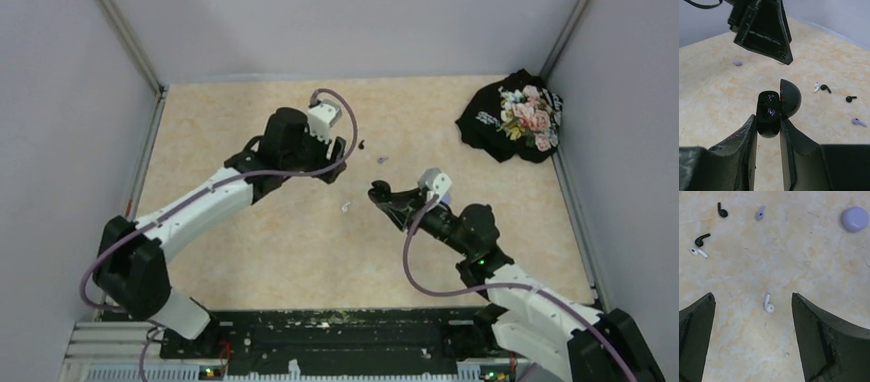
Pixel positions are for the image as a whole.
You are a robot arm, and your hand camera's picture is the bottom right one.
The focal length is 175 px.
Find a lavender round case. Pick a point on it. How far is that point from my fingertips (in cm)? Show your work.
Where the fingertips would meet: pixel (753, 297), depth ≈ 14.9 cm
Lavender round case: pixel (855, 218), depth ≈ 33.0 cm
Ahead = object depth - fingertip depth = 33.0 - 14.9 = 18.1 cm
Right of the fingertips ≈ 19.6 cm
Down from the fingertips ≈ -12.8 cm
Total distance = √(ahead² + right² + down²) = √(18.1² + 19.6² + (-12.8)²) = 29.6 cm
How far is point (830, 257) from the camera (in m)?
0.337
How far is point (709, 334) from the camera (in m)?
0.131
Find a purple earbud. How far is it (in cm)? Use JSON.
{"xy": [760, 213], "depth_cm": 32.5}
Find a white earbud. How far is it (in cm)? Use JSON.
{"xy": [767, 304], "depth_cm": 31.0}
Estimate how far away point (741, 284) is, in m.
0.319
